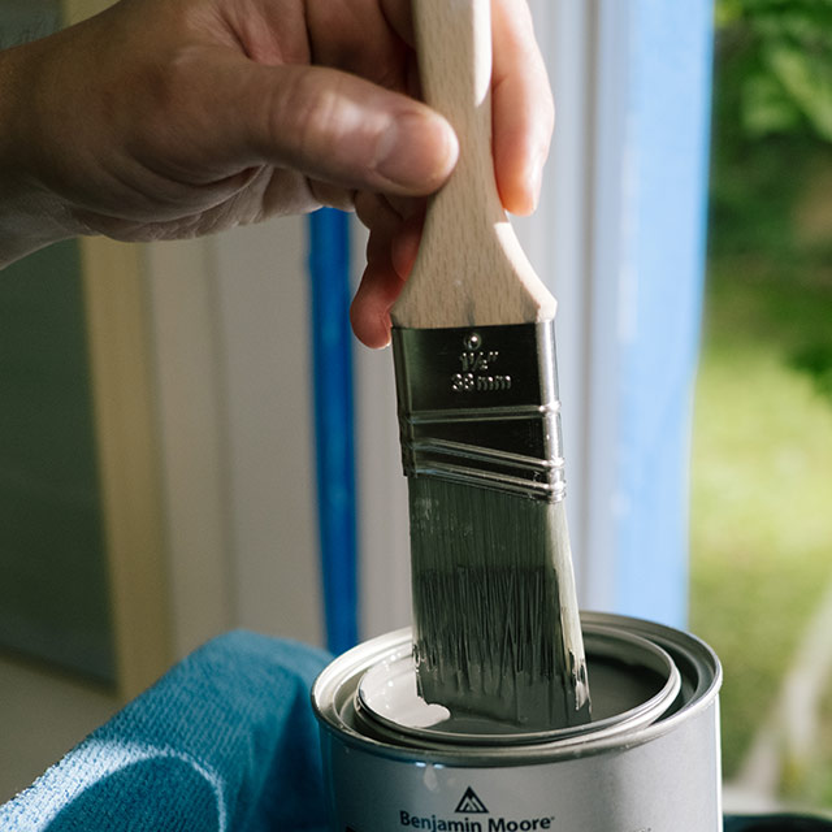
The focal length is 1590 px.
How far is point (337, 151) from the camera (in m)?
0.377
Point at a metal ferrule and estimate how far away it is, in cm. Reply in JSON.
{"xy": [481, 407], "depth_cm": 36.6}
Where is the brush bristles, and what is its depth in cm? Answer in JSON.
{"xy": [495, 605], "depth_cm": 37.4}
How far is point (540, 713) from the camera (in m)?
0.371
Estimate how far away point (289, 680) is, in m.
0.501
